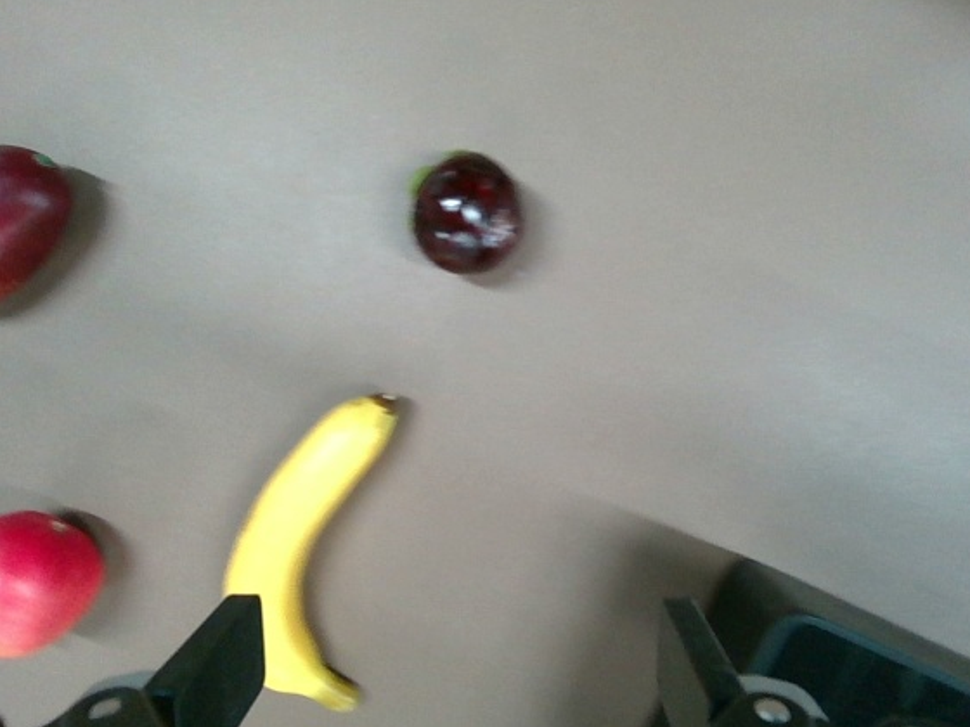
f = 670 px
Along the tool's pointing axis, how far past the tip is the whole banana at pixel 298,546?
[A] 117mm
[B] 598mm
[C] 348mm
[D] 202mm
[D] 202mm
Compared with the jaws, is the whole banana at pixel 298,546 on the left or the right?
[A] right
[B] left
[B] left
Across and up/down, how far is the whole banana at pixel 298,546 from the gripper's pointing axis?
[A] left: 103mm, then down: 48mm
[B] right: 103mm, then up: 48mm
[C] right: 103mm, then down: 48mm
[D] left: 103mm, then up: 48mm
[A] left: 103mm, then down: 48mm
